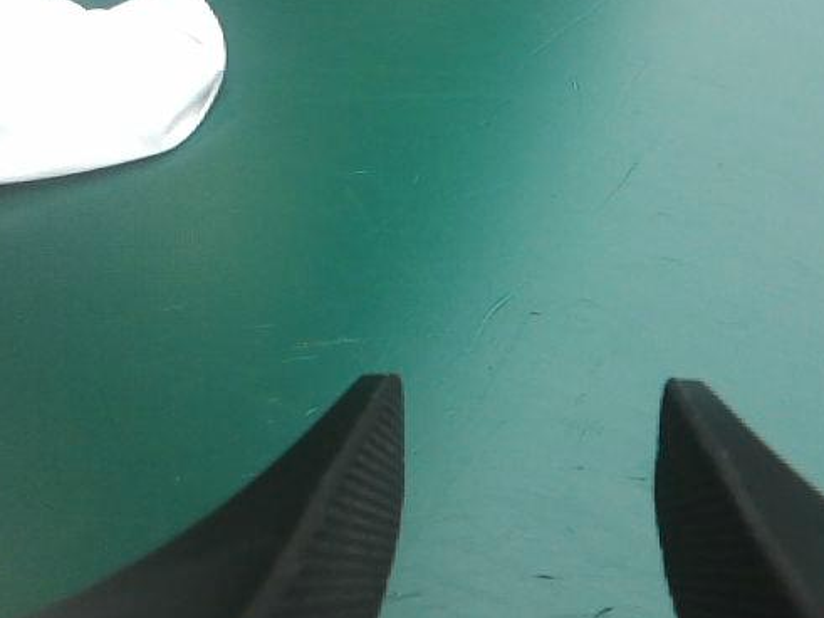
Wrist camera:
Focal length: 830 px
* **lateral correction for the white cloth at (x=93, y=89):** Left
